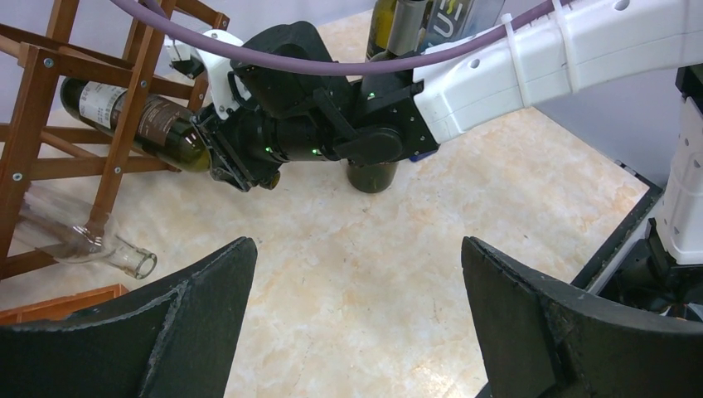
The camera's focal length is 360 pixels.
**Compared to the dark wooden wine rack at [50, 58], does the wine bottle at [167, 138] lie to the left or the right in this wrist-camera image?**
right

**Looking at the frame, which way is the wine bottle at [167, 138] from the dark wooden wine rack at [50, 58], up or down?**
down

